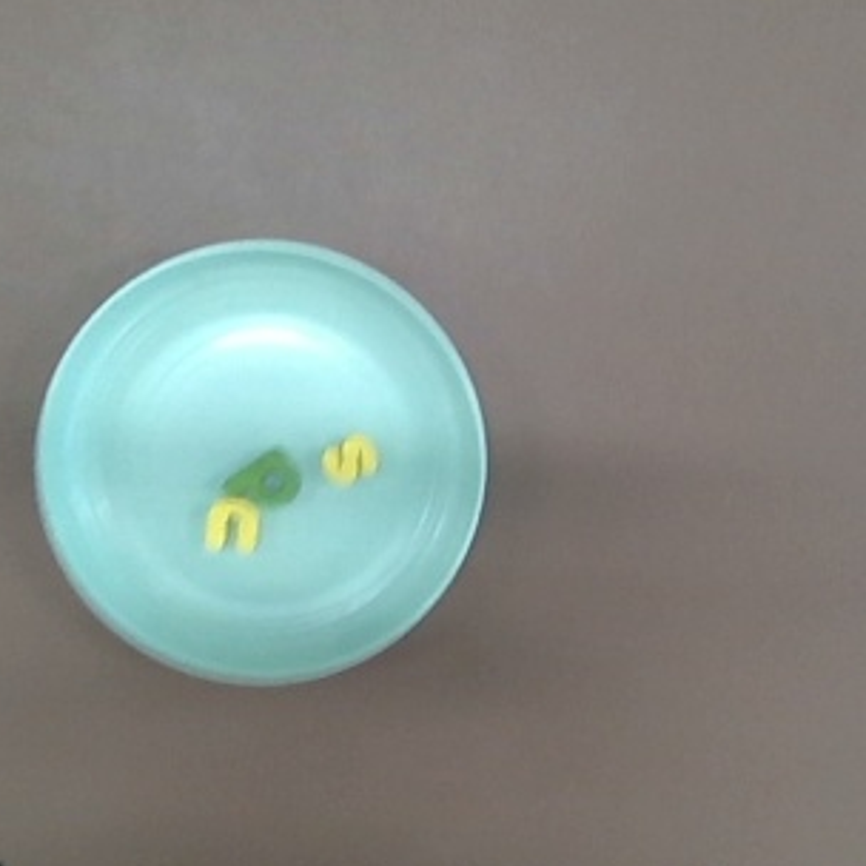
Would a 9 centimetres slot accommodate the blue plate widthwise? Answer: no
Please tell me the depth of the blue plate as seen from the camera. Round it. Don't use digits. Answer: fifty-one centimetres
